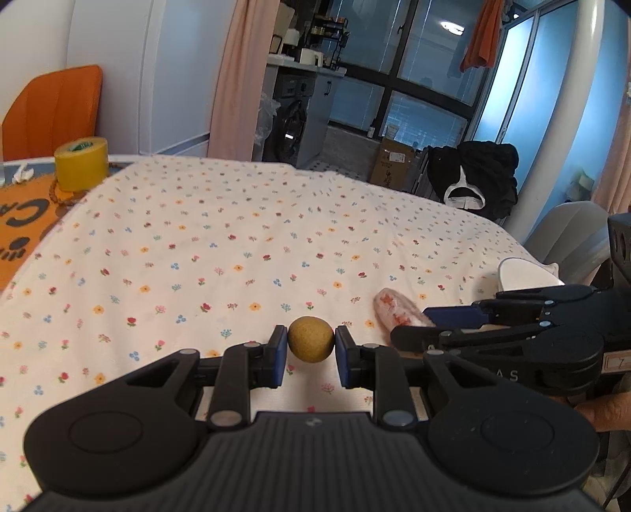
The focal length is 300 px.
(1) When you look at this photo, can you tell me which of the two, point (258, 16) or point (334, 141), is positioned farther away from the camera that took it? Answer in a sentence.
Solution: Of the two, point (258, 16) and point (334, 141), the farther is point (334, 141).
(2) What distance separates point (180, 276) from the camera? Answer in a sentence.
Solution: In camera coordinates, point (180, 276) has a depth of 0.213 meters.
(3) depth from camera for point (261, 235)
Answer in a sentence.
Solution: The camera's distance to point (261, 235) comes out to 0.280 meters.
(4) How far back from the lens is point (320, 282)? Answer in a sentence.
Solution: Point (320, 282) lies at roughly 0.247 meters from the camera.
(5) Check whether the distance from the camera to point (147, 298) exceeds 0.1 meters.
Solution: yes
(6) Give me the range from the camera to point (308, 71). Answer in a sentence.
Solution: Judging by eye, point (308, 71) is 1.565 meters from the camera.
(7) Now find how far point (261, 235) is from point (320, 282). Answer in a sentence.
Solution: distance from point (320, 282) to point (261, 235) is roughly 0.077 meters
